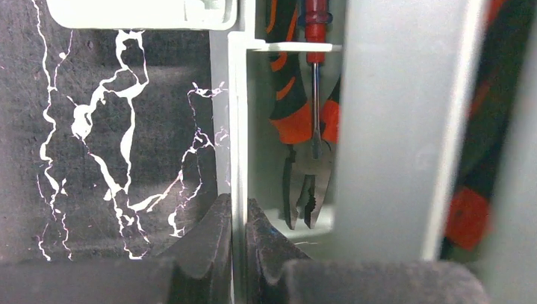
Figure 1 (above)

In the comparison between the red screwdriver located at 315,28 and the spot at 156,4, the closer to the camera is the spot at 156,4.
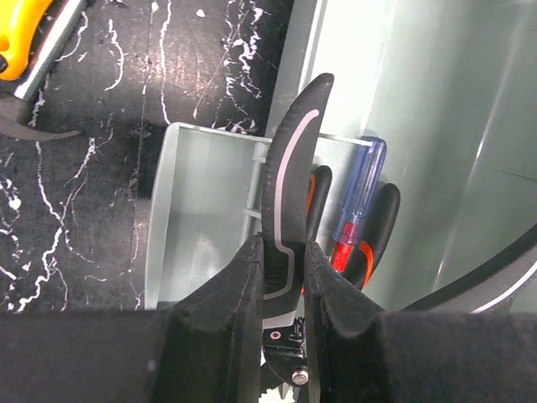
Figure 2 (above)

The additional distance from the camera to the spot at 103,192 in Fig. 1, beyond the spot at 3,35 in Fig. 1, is 3.7 centimetres.
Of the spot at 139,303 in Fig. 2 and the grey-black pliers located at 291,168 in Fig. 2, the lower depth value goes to the grey-black pliers located at 291,168 in Fig. 2.
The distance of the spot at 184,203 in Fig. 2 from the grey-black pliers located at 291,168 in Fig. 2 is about 6.0 centimetres.
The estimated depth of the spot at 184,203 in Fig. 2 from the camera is 16.3 centimetres.
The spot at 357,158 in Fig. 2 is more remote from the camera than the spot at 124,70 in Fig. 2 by 4.4 centimetres.
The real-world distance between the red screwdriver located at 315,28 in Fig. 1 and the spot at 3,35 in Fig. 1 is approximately 16.3 centimetres.
